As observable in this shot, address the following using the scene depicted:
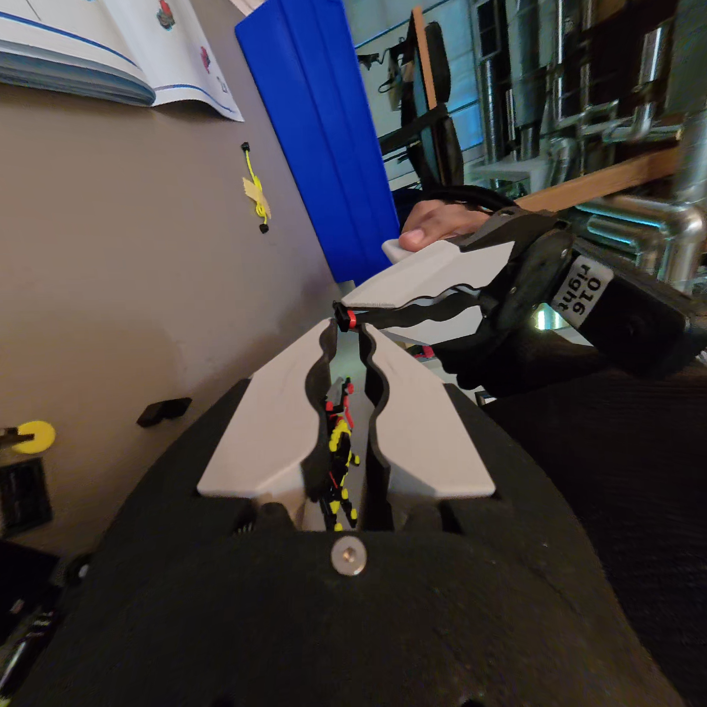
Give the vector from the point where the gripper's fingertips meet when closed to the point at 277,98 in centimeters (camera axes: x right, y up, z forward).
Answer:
(-7.8, 24.6, 15.1)

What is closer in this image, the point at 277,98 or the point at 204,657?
the point at 204,657

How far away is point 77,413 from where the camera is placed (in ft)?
0.287

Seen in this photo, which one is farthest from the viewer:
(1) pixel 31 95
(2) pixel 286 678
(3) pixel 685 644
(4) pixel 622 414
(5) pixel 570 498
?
(4) pixel 622 414

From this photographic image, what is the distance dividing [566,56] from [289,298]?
197.65 inches

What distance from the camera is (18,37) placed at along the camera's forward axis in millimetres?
79

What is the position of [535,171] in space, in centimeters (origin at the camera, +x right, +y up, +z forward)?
(219.0, 219.5, 357.5)

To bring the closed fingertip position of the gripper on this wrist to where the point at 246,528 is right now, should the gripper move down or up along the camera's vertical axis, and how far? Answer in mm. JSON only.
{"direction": "down", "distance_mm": 50}

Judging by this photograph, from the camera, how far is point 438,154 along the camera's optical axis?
1401 mm

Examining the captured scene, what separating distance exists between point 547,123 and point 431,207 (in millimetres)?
5010

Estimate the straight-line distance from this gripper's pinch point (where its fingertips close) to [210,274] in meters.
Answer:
0.083

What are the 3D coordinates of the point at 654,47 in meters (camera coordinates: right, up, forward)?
(1.931, 1.966, 1.905)

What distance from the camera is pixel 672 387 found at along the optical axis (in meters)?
0.271

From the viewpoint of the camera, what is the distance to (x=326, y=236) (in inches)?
14.82

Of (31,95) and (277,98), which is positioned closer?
(31,95)

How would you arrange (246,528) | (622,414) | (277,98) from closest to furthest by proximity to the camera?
(246,528)
(622,414)
(277,98)

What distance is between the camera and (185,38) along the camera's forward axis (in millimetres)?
167

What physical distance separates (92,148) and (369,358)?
13.2cm

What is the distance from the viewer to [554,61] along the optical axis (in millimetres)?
3261

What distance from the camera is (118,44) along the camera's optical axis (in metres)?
0.112

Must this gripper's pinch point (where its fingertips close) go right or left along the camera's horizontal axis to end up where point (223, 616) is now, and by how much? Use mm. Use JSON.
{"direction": "left", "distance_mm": 19}

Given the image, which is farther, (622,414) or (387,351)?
(622,414)

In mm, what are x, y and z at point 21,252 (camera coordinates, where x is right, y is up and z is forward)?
(-94, 29, 84)

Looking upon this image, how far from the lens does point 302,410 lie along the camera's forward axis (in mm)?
84

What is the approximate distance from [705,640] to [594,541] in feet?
0.175

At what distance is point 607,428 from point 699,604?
0.129 m

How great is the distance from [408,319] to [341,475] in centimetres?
12.0
